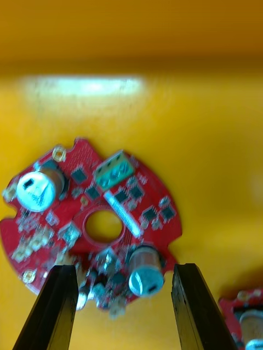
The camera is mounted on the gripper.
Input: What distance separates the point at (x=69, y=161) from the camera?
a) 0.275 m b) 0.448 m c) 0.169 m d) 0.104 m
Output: d
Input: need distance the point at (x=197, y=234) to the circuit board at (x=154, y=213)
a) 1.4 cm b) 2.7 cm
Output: b
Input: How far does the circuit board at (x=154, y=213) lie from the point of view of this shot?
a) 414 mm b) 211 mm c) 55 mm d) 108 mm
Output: d
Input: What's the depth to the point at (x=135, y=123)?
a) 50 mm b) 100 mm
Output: b
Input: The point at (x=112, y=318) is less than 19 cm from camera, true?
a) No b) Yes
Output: b
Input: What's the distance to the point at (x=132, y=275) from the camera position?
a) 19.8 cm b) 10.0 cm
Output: b
